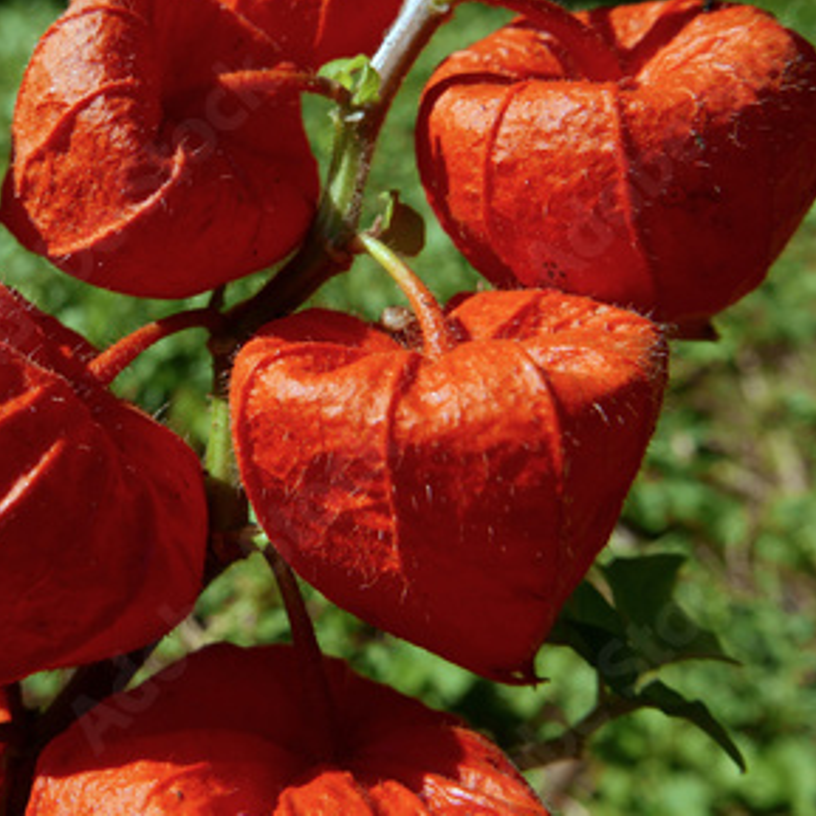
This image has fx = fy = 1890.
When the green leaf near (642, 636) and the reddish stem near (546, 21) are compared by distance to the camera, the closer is the reddish stem.
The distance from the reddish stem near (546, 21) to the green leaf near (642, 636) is 9.3 centimetres.
